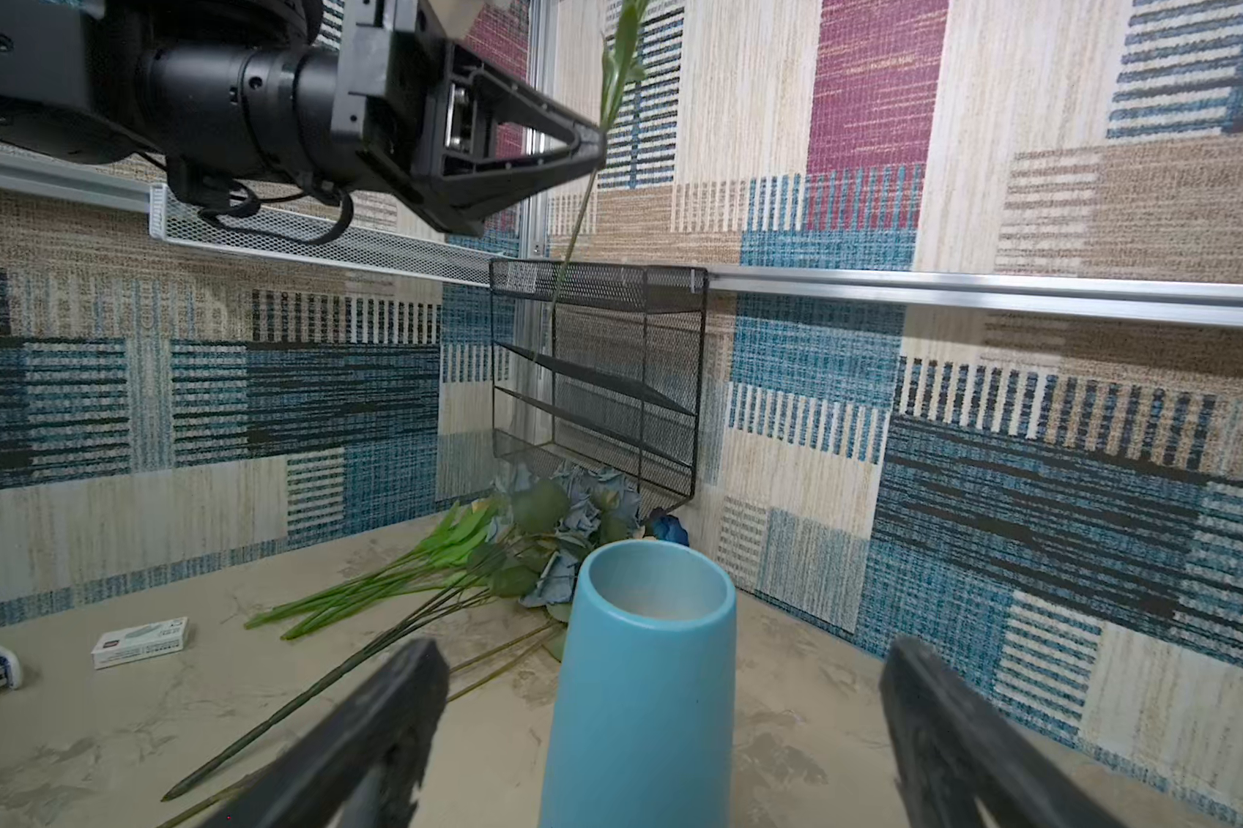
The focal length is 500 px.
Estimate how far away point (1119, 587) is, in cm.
45.2
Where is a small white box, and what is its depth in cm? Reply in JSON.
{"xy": [156, 639], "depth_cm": 44.0}
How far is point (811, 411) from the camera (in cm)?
62.3
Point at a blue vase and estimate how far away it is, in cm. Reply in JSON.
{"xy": [644, 703], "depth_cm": 19.1}
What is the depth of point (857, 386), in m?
0.588
